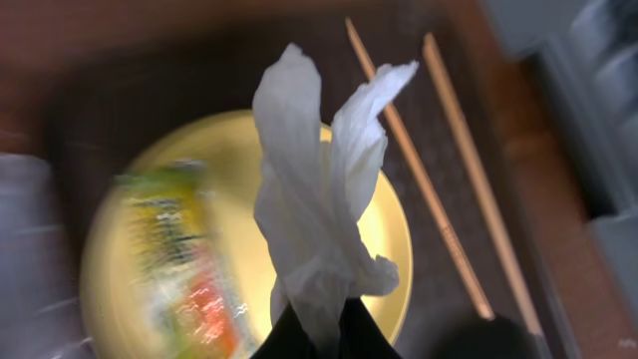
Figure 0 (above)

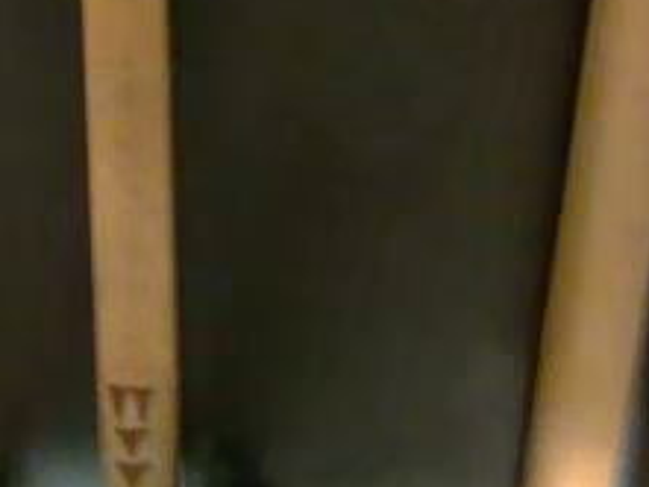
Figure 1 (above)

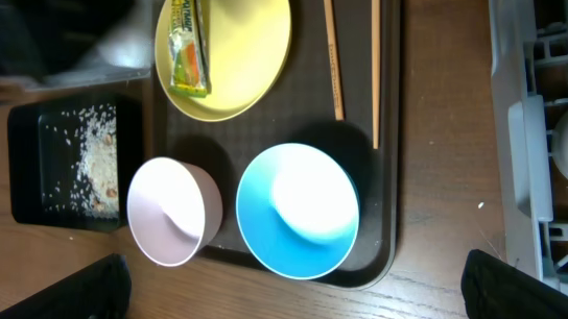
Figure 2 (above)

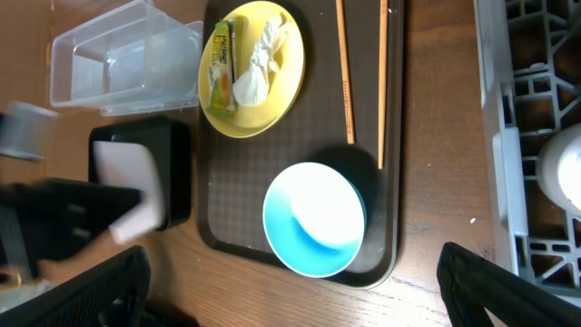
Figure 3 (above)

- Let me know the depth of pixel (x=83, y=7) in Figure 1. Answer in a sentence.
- Relative to the camera, pixel (x=83, y=7) in Figure 1 sits at a depth of 8.1 centimetres.
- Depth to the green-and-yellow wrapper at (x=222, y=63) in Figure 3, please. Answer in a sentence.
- The green-and-yellow wrapper at (x=222, y=63) in Figure 3 has a depth from the camera of 42.3 centimetres.
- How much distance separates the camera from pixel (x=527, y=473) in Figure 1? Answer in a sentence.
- Pixel (x=527, y=473) in Figure 1 lies at roughly 10.3 centimetres from the camera.
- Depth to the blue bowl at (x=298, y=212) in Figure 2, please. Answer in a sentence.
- The camera depth at the blue bowl at (x=298, y=212) in Figure 2 is 34.1 centimetres.
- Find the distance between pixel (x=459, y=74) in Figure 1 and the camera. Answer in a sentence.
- The distance between the lens and pixel (x=459, y=74) in Figure 1 is 9.3 centimetres.
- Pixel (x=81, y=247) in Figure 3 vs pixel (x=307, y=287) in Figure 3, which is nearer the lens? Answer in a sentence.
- Pixel (x=81, y=247) in Figure 3 and pixel (x=307, y=287) in Figure 3 differ in depth, and the closer of them is pixel (x=81, y=247) in Figure 3.
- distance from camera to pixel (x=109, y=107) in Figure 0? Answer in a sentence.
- The camera depth at pixel (x=109, y=107) in Figure 0 is 20.4 centimetres.
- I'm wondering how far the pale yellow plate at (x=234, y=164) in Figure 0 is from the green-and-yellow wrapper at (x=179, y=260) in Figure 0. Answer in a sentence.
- The distance from the green-and-yellow wrapper at (x=179, y=260) in Figure 0 to the pale yellow plate at (x=234, y=164) in Figure 0 is 6.8 centimetres.
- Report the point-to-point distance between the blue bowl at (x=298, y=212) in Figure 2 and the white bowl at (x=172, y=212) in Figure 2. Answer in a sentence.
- The blue bowl at (x=298, y=212) in Figure 2 and the white bowl at (x=172, y=212) in Figure 2 sit about 16.6 centimetres from each other.
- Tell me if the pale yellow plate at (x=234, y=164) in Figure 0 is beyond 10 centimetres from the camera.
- Yep.
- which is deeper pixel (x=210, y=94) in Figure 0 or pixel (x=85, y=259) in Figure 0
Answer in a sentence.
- Of pixel (x=210, y=94) in Figure 0 and pixel (x=85, y=259) in Figure 0, the one sitting further away is pixel (x=210, y=94) in Figure 0.
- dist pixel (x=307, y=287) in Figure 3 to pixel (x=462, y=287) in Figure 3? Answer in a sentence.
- Pixel (x=307, y=287) in Figure 3 and pixel (x=462, y=287) in Figure 3 sit about 30.9 centimetres from each other.
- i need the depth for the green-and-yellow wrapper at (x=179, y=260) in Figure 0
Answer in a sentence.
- The green-and-yellow wrapper at (x=179, y=260) in Figure 0 sits 18.8 centimetres from the camera.
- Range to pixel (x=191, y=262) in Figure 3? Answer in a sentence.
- The range from the camera to pixel (x=191, y=262) in Figure 3 is 47.6 centimetres.
